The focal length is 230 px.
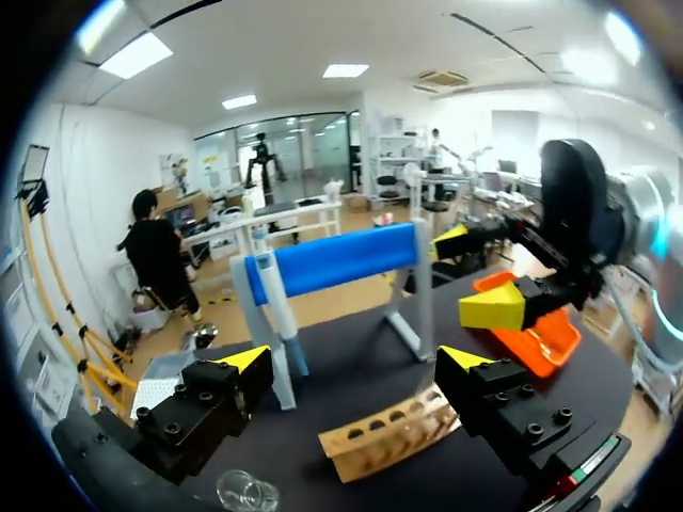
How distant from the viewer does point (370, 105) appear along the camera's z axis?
3.799 meters

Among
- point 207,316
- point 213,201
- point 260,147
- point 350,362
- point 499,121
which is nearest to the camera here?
point 350,362

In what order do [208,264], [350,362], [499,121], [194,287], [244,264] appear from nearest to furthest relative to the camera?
[244,264], [350,362], [194,287], [208,264], [499,121]

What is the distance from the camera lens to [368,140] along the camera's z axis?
420.2 cm

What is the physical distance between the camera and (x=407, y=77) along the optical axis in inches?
113.33

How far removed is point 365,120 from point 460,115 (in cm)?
260.9

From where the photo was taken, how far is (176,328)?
160.9cm

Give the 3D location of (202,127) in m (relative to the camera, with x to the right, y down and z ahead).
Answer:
(-3.723, -3.475, 3.898)

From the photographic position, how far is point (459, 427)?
0.279 m

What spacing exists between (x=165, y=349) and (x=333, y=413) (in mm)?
1931

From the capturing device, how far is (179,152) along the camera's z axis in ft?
10.579

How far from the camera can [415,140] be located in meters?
4.276

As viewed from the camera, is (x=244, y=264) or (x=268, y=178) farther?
(x=268, y=178)

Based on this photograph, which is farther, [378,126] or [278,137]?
[278,137]

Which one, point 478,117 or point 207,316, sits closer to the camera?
point 207,316

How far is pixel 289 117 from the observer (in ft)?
14.942

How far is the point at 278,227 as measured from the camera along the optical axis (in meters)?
3.119

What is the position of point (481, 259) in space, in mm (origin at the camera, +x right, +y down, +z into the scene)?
(787, -45, 1218)

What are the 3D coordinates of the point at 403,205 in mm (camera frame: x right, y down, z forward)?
(1067, -1274, 4471)

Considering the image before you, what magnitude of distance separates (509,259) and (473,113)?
4702mm

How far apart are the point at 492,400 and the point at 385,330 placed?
18.59 inches

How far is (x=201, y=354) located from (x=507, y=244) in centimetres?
331.6

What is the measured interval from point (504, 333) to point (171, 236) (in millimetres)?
1719
